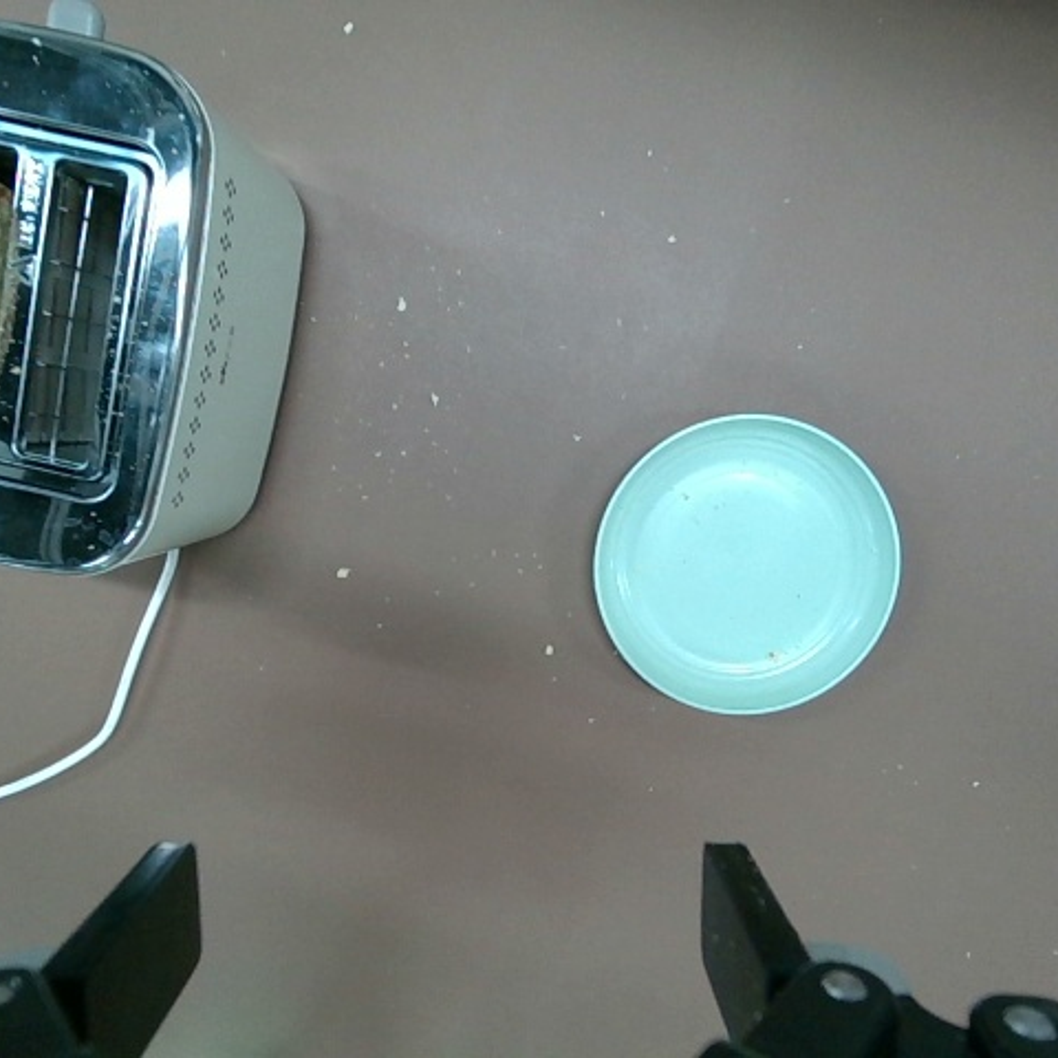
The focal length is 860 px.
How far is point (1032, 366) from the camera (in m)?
0.554
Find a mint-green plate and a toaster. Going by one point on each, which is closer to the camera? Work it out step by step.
Mint-green plate: at (748, 556), depth: about 57.0 cm
Toaster: at (115, 450), depth: about 40.1 cm
Depths: 40.1 < 57.0
Closer to the camera: toaster
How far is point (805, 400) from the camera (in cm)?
56.2
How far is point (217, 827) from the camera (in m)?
0.616
